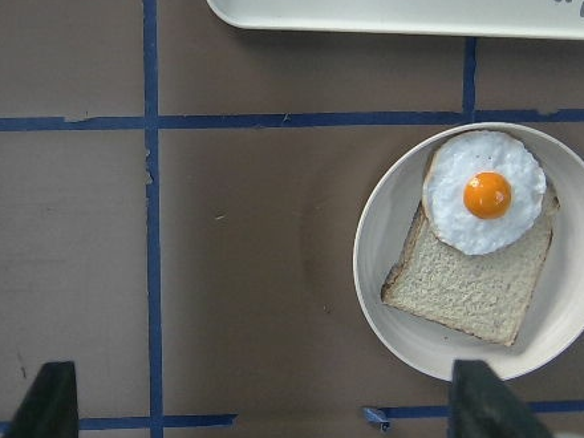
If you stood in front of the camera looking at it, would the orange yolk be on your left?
Yes
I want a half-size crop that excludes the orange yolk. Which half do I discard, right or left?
Right
